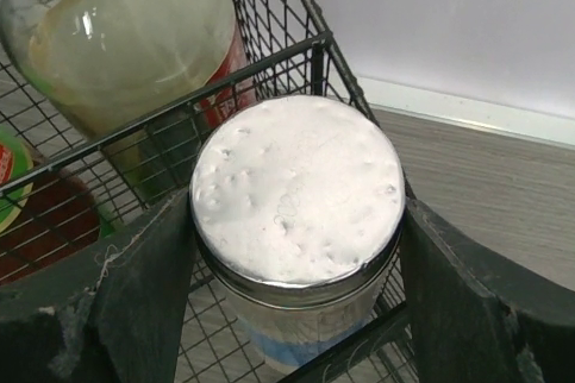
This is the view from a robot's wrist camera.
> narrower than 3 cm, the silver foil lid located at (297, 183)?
Nope.
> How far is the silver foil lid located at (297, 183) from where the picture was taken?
It's about 12.0 cm away.
